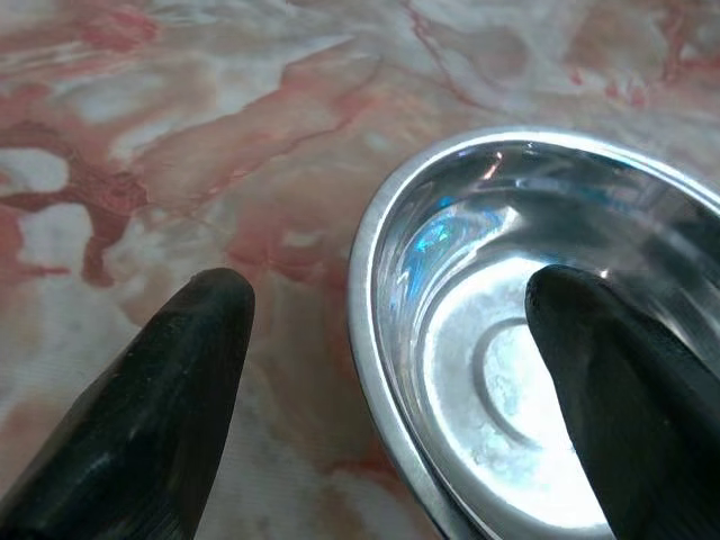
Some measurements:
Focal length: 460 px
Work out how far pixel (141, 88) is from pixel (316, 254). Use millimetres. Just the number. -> 121
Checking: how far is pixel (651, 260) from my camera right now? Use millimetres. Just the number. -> 161
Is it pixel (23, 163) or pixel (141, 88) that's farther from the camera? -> pixel (141, 88)
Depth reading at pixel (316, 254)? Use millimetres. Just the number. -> 171
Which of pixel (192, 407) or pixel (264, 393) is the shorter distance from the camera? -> pixel (192, 407)
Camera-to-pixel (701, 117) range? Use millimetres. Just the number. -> 286
